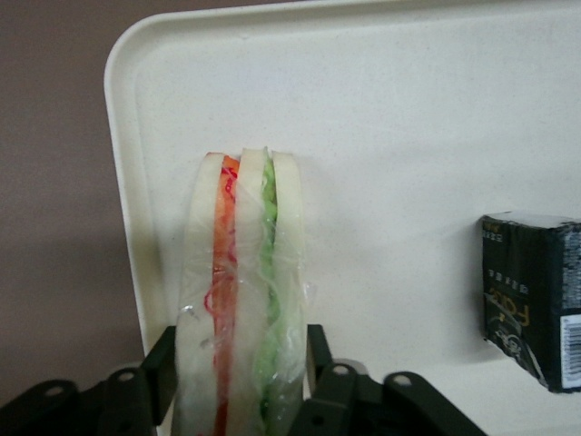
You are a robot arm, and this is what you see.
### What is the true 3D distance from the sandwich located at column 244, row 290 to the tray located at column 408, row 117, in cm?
My estimate is 12.9 cm.

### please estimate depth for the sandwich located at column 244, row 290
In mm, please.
It's about 131 mm away.

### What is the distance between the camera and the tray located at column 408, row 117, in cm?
I'd say 18.9 cm.

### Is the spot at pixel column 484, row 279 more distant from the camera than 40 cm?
no

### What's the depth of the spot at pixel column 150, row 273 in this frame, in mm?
189 mm from the camera.

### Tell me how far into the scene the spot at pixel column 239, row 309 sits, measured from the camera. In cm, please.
12.9 cm, roughly.

